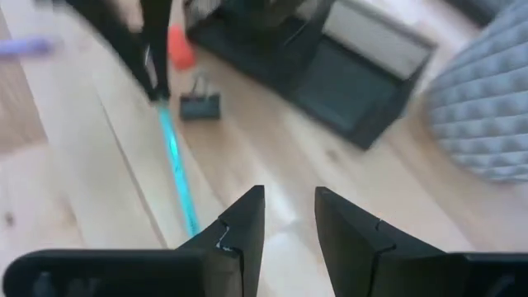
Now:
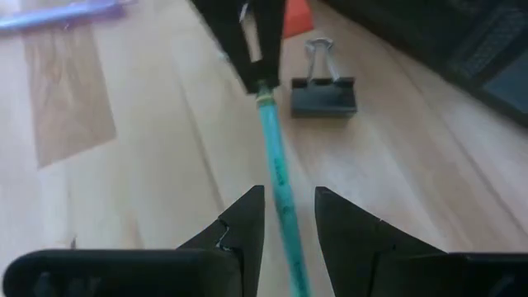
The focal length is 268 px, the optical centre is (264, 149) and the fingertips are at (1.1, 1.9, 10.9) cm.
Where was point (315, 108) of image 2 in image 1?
[195, 113]
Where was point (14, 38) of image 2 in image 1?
out of view
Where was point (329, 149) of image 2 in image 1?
[208, 141]
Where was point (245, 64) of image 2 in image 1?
[148, 85]
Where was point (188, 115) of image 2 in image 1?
[107, 122]
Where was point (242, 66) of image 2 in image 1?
[147, 86]
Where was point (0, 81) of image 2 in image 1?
out of view
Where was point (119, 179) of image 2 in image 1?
[51, 173]
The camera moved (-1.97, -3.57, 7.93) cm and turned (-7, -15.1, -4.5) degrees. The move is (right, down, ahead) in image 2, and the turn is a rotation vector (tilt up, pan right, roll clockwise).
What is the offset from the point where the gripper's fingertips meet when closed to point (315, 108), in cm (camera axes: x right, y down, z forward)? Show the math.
In image 1: (195, 113)
Lens distortion: small
With the camera's turn undone = (195, 113) rotated by (7, 15.1, 4.5) degrees = (271, 78)
Parallax in x = 271 − 315 = -44 px
Pixels from centre = 271 − 264 = 7 px
Depth = (focal length × move right − pixels from centre × move ahead) ÷ parallax = (268 × (-1.97) − 7 × 7.93) ÷ (-44) = (-527.96 − 55.51) ÷ (-44) = -583.47 ÷ (-44) = 13.3 cm
Right of the camera = (x − centre x) × depth ÷ focal length = (315 − 264) × 13.3 ÷ 268 = 2.5 cm
Down from the camera = (y − centre y) × depth ÷ focal length = (108 − 149) × 13.3 ÷ 268 = -2.0 cm
Offset = (right, down, depth) − fingertips = (2.5, -2.0, 13.3) − (1.1, 1.9, 10.9) = (1.4, -3.9, 2.4) cm
Would closing now pinch that exact spot? no
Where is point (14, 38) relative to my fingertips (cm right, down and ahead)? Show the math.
In image 1: out of view, so can't triangulate
Depth ≈ 18.0 cm
Right of the camera ≈ -17.0 cm
Down from the camera ≈ -7.6 cm
Offset = (right, down, depth) − fingertips = (-17.0, -7.6, 18.0) − (1.1, 1.9, 10.9) = (-18.1, -9.5, 7.1) cm
Would closing now pinch that exact spot? no
